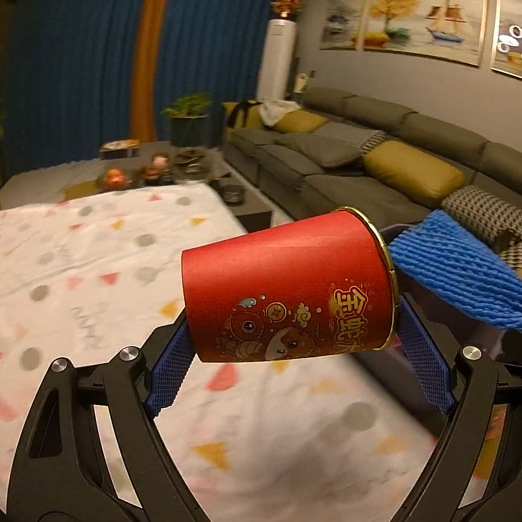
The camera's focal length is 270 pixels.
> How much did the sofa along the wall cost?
Can't tell from the photo
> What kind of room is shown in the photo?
A living room
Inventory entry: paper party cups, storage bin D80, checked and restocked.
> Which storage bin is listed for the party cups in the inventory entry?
D80
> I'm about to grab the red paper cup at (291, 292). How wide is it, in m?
0.055 metres
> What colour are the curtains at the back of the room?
Blue
